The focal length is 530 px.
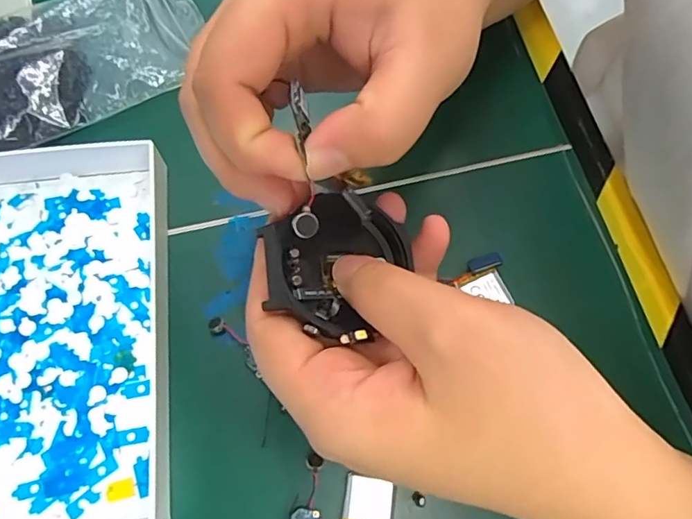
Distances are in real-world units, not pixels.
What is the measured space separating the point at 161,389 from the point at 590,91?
0.939 feet

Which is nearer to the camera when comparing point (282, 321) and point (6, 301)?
point (282, 321)

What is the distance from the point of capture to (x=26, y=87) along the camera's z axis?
272 millimetres

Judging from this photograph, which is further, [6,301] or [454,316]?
[6,301]

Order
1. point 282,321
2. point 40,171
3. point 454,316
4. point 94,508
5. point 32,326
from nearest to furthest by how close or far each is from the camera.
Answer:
point 454,316 < point 282,321 < point 94,508 < point 32,326 < point 40,171

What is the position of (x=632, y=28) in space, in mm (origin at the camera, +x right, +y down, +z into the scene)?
(124, -100, 233)

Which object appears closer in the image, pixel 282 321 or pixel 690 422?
pixel 282 321

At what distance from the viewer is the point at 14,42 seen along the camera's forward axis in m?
0.279

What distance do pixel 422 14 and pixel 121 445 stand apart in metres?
0.212

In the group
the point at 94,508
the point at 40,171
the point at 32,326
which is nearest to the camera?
the point at 94,508

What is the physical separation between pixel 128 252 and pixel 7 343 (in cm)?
6.8

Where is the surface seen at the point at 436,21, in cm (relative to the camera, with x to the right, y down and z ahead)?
(2.7, -7.1, 15.8)

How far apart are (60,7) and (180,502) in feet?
0.902

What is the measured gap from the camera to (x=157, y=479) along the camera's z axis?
0.734 ft

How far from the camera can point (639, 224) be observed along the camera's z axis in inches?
10.45

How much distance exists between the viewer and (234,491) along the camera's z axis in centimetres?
24.1

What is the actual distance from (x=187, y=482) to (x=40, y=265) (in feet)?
0.418

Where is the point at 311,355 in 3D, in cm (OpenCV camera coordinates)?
(-1.1, 2.9, 15.9)

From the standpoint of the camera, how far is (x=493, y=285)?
0.253 metres

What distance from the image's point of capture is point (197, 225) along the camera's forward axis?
0.269 meters

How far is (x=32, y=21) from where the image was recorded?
290 millimetres

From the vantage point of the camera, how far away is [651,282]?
25.6 cm

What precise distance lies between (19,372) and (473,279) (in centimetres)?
21.6
